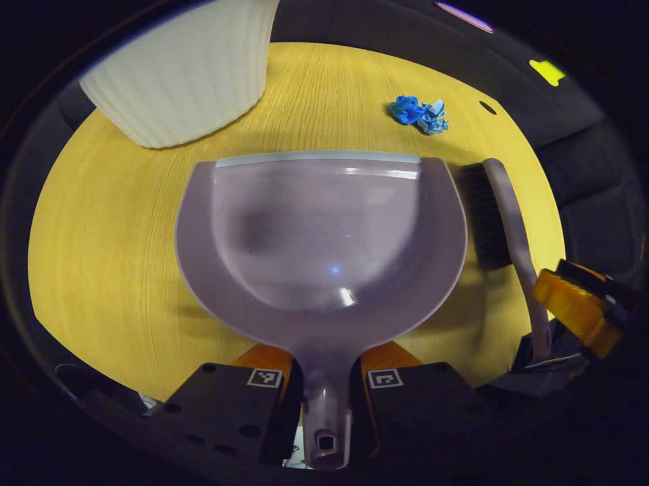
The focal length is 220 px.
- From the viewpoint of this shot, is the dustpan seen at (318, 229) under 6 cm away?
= no
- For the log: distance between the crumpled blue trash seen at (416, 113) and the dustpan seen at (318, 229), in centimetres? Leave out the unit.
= 14.9
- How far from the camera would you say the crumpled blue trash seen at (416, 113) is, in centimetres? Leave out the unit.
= 14.7
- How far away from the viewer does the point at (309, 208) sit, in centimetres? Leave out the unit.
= 13.5
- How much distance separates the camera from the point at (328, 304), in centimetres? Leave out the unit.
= 12.6
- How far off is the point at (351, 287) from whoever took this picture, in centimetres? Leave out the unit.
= 12.9
